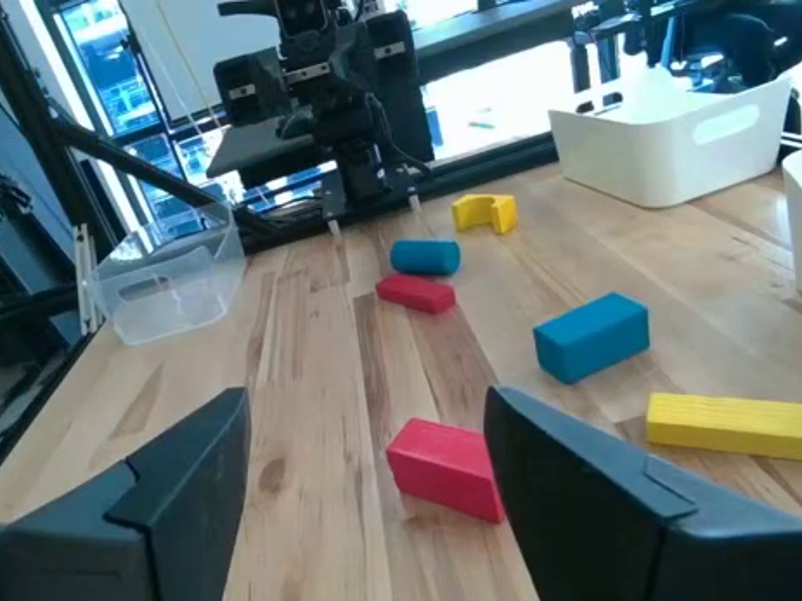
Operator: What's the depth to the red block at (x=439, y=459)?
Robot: Approx. 28.0 cm.
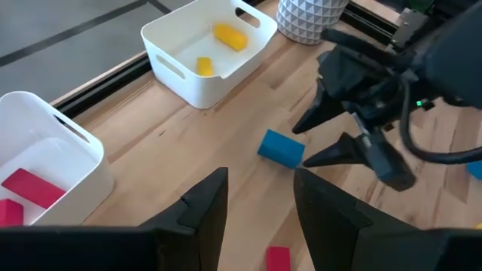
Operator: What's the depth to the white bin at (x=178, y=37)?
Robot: Approx. 43.5 cm.
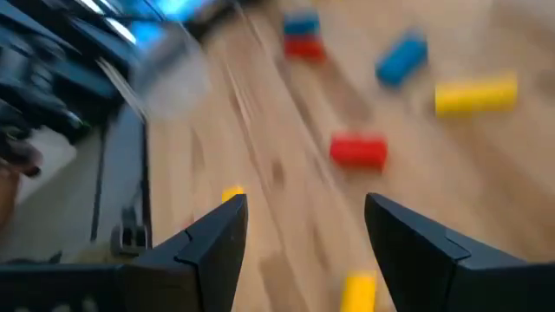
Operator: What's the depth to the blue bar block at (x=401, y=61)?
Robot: Approx. 33.5 cm.
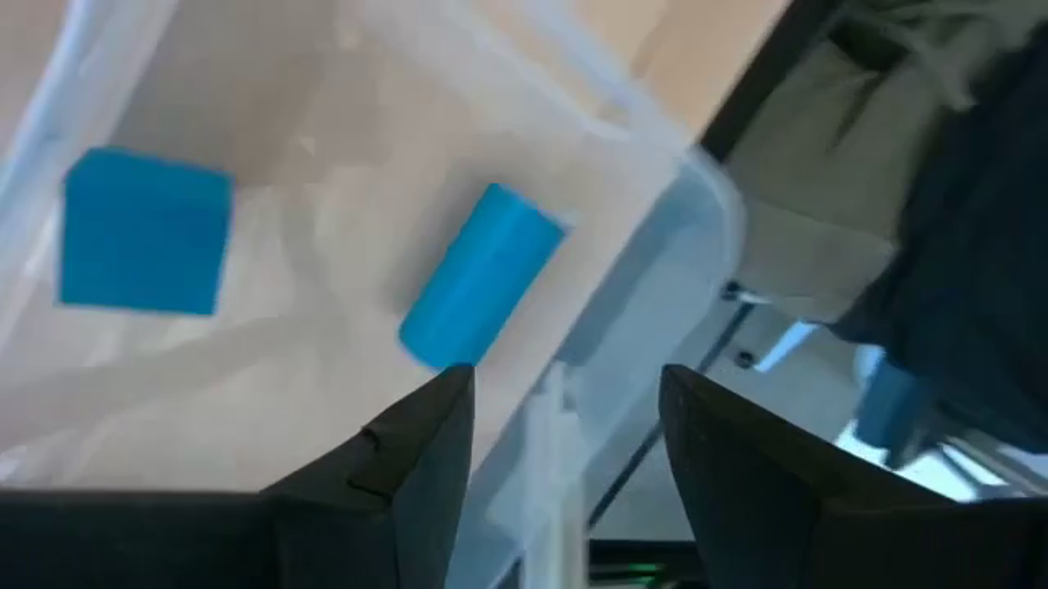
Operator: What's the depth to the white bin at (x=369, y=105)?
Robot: Approx. 16.4 cm.
